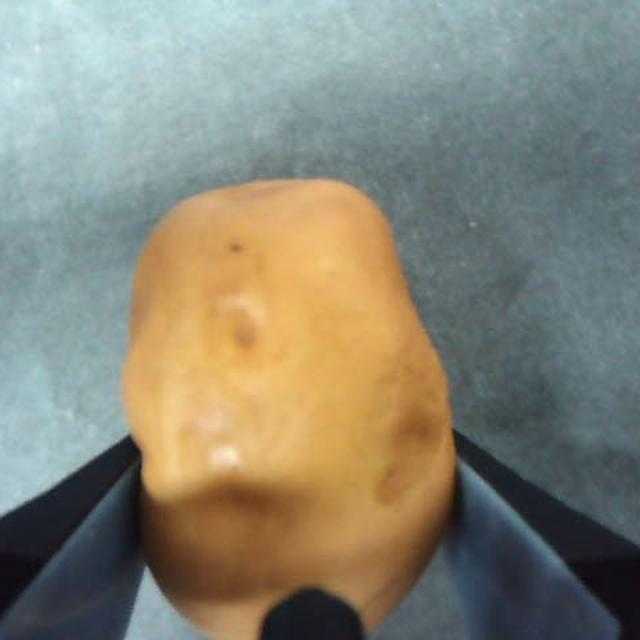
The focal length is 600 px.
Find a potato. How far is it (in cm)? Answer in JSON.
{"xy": [287, 412], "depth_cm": 8.6}
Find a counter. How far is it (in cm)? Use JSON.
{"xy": [534, 200], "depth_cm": 15.3}
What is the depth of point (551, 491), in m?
0.14
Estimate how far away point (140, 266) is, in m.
0.11
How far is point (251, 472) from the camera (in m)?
0.08
